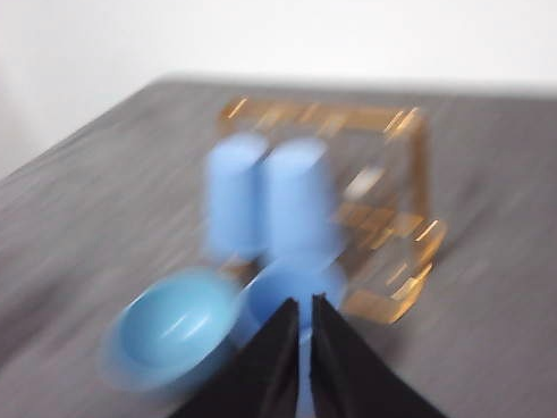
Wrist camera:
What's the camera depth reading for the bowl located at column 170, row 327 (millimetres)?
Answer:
534
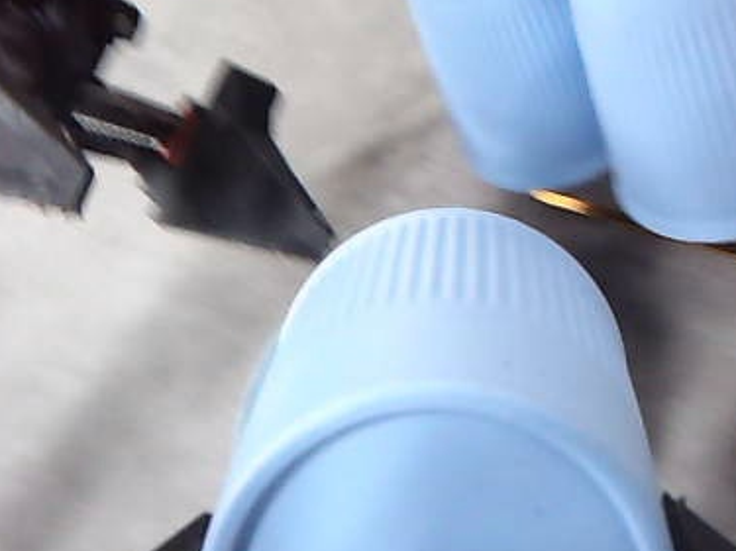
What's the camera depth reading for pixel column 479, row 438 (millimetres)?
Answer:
90
